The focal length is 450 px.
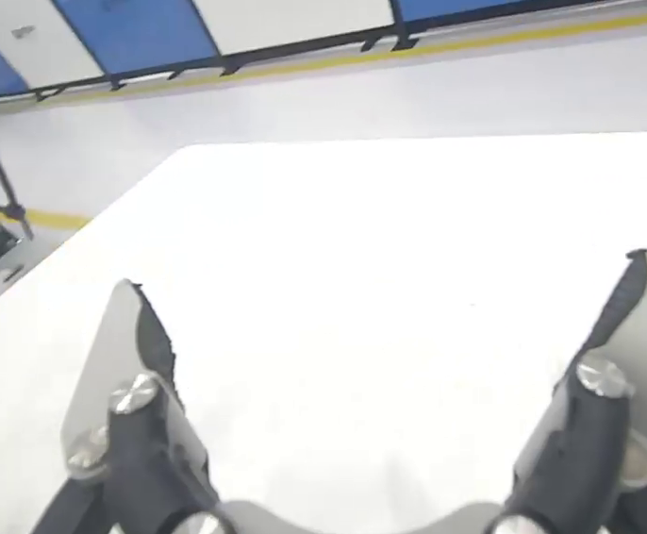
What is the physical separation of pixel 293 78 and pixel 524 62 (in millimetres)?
1313

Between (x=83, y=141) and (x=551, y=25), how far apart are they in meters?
2.866

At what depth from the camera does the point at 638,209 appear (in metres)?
0.296

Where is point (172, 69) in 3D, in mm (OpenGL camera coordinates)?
(-1088, 1486, -3315)

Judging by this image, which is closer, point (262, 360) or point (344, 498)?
point (344, 498)

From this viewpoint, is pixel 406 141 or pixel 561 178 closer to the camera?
pixel 561 178

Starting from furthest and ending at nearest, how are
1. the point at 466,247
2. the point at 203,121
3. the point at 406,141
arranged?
the point at 203,121 → the point at 406,141 → the point at 466,247

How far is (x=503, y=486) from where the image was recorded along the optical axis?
0.220m

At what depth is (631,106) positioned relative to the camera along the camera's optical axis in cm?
135.8

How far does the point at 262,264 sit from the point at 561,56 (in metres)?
1.917

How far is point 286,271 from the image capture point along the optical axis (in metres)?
0.406

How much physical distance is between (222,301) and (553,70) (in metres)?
1.859

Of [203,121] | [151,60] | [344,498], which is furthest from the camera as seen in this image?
[151,60]

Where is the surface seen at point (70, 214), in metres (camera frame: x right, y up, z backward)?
(-1.229, 0.265, -2.274)

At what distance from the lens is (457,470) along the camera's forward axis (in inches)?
9.27

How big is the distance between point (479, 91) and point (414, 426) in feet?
6.116

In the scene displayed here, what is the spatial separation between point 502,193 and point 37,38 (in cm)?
445.7

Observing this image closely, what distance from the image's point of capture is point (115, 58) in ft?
11.432

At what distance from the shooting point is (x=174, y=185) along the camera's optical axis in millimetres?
628

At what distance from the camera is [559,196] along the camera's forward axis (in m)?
0.336

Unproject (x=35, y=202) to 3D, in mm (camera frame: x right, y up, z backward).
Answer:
(-1549, 360, -2532)

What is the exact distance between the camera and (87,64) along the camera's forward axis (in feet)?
12.055

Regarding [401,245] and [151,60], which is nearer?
[401,245]
